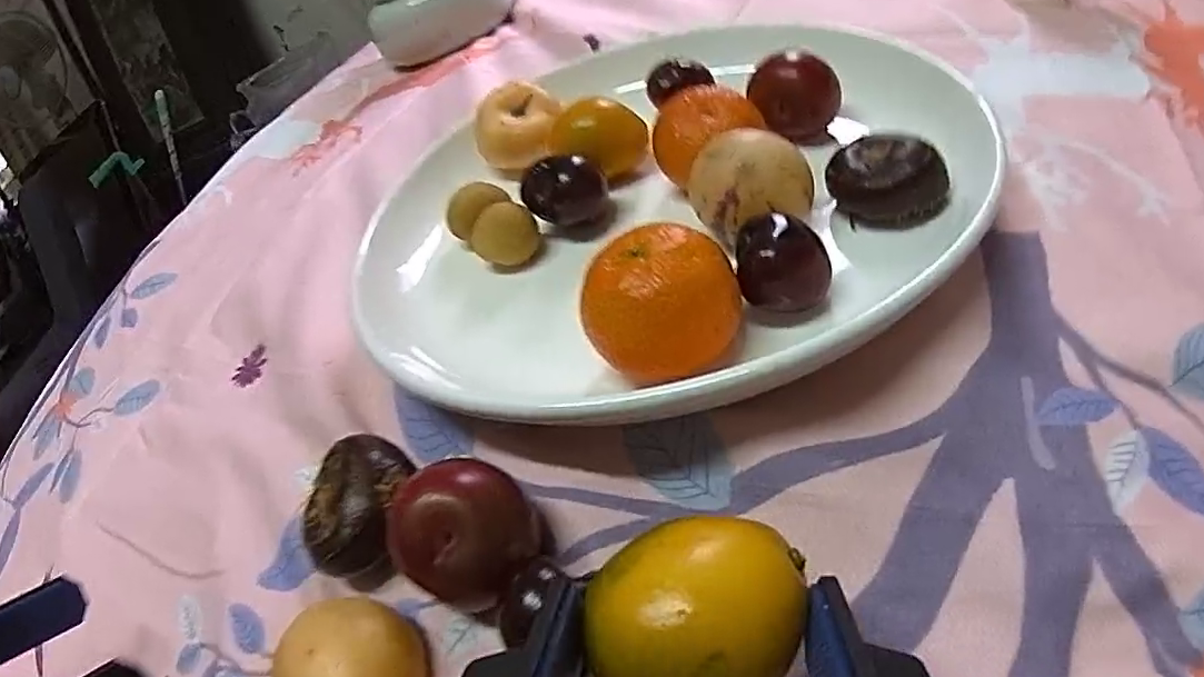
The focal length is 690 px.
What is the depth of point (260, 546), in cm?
20.8
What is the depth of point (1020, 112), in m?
0.26
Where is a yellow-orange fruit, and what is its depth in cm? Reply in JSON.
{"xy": [695, 621], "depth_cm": 10.3}
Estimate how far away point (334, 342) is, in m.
0.27
